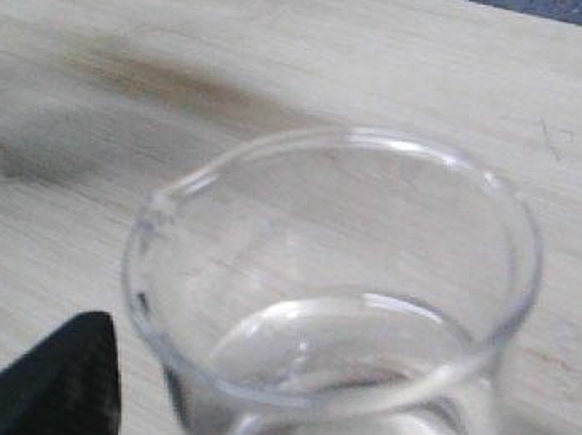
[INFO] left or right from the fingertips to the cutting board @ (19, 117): Left.
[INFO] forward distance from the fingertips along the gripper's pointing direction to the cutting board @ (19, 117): 124 millimeters.
